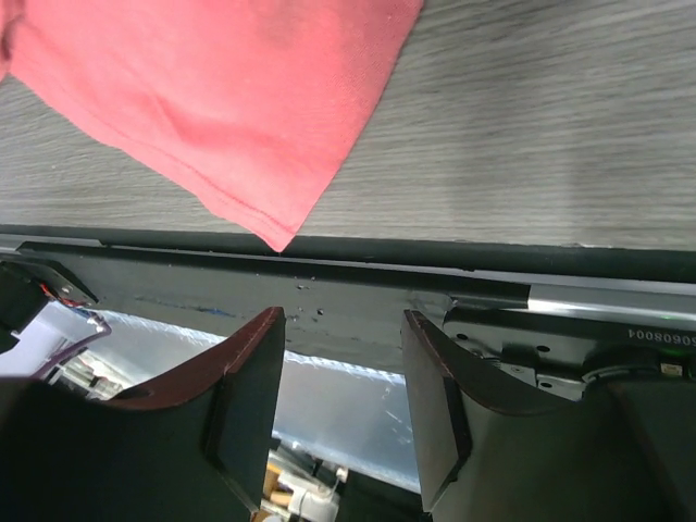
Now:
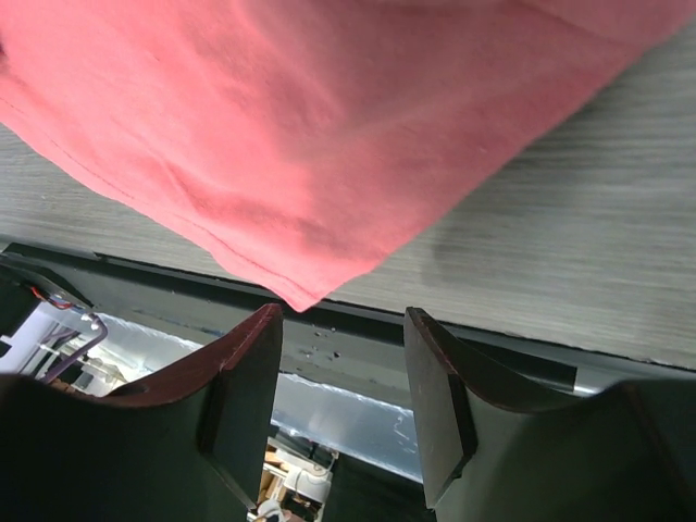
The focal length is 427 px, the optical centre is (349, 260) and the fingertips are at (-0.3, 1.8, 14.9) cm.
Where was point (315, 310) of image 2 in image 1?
[296, 259]
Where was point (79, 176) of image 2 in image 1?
[83, 123]
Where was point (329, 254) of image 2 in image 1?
[295, 171]
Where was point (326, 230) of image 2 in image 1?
[289, 143]
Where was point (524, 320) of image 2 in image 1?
[467, 220]
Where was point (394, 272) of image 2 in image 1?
[352, 185]
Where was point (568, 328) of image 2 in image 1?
[504, 221]
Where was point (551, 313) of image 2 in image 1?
[487, 205]
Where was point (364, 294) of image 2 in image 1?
[332, 221]
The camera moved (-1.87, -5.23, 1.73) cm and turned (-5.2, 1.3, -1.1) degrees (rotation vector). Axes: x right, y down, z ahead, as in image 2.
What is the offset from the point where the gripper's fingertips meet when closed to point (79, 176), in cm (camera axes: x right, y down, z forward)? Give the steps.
Same point in image 1: (83, 123)
Lens distortion: small
Without the rotation = (83, 123) rotated by (5.2, -1.3, 1.1) degrees = (63, 71)
Parallax in y = 71 - 176 = -105 px
Pixels from centre = 71 - 260 = -189 px
Depth = (focal length * move down - pixels from centre * move ahead) / parallax = (427 * (-5.23) - (-189) * 1.73) / (-105) = (-2233.21 - (-326.97)) / (-105) = -1906.24 / (-105) = 18.2 cm
Right of the camera: about -11.7 cm
Down from the camera: about -3.6 cm
Offset = (right, down, depth) - fingertips = (-11.7, -3.6, 18.2) - (-0.3, 1.8, 14.9) = (-11.4, -5.4, 3.3) cm
Would closing now pinch that exact spot? no
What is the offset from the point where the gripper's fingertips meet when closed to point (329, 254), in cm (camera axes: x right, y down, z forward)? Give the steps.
Same point in image 1: (295, 171)
Lens distortion: small
Without the rotation = (295, 171) rotated by (5.2, -1.3, 1.1) degrees = (286, 128)
Parallax in y = 128 - 254 = -126 px
Pixels from centre = 128 - 260 = -132 px
Depth = (focal length * move down - pixels from centre * move ahead) / parallax = (427 * (-5.23) - (-132) * 1.73) / (-126) = (-2233.21 - (-228.36)) / (-126) = -2004.85 / (-126) = 15.9 cm
Right of the camera = (x - centre x) * depth / focal length = (329 - 349) * 15.9 / 427 = -0.7 cm
Down from the camera = (y - centre y) * depth / focal length = (254 - 260) * 15.9 / 427 = -0.2 cm
Offset = (right, down, depth) - fingertips = (-0.7, -0.2, 15.9) - (-0.3, 1.8, 14.9) = (-0.4, -2.0, 1.0) cm
Would closing now pinch that exact spot? no
